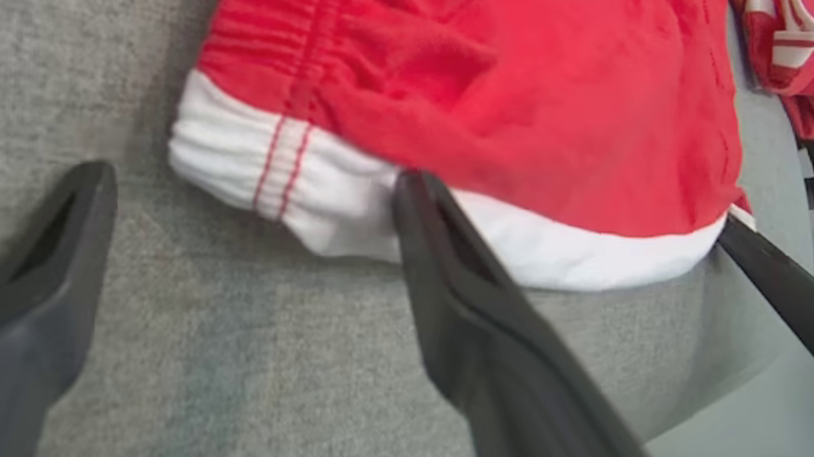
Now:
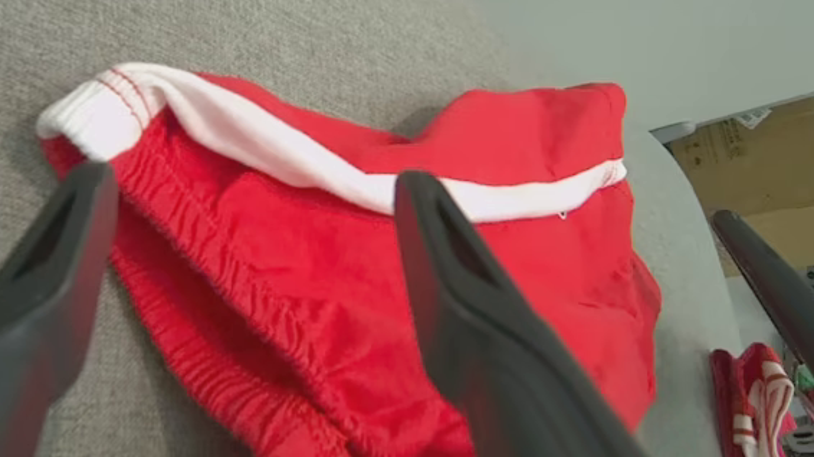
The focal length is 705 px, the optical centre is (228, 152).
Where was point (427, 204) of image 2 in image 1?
on the gripper
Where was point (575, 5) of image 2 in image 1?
out of view
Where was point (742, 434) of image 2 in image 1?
out of view
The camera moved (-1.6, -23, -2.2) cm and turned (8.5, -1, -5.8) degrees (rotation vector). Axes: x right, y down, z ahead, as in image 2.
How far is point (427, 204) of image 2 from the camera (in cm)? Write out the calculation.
Match in image 1: it moves with the camera, so can't triangulate
Estimated depth ≈ 9.9 cm
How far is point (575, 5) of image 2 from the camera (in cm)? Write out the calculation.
Match in image 1: out of view, so can't triangulate
Estimated depth ≈ 81.1 cm
